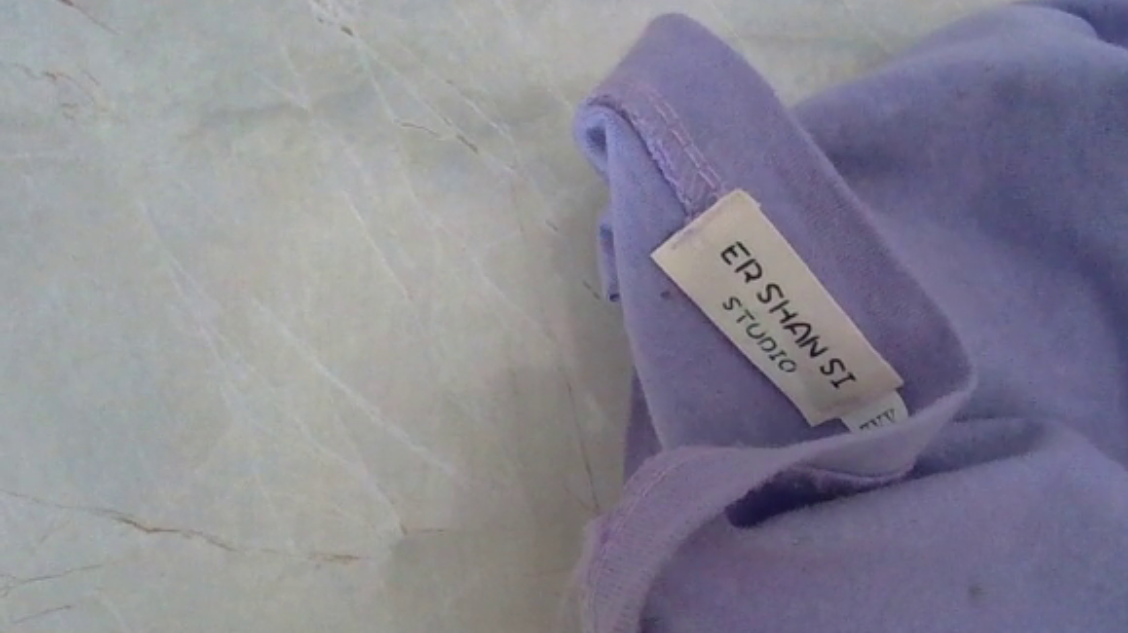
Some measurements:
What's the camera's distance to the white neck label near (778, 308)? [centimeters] roughly 12.5 centimeters
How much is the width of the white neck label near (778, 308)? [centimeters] roughly 1.7 centimeters
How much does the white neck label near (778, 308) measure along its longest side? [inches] roughly 1.7 inches
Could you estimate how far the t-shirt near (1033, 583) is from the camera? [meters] roughly 0.119 meters
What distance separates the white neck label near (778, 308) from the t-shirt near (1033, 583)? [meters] roughly 0.059 meters
